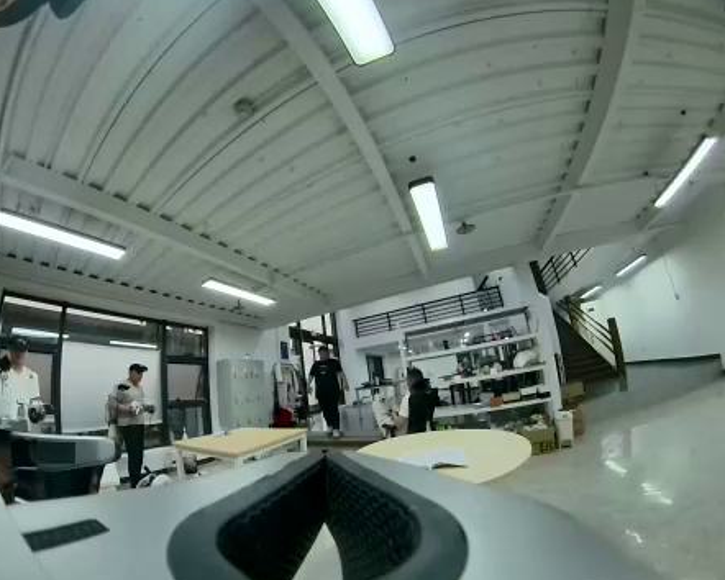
> What's the camera depth reading for the spot at pixel (227, 454) in feet?
4.7 ft
> Is the spot at pixel (238, 351) less than 7 ft from the camera?
no
> For this image, is the spot at pixel (158, 220) less than 10 ft away from the camera?
yes
> For this image, determine the depth of the spot at pixel (197, 341). I need it in feet.
13.5 ft
> What's the spatial distance between the spot at pixel (177, 230) and the spot at pixel (227, 454) in feet?
7.0 ft
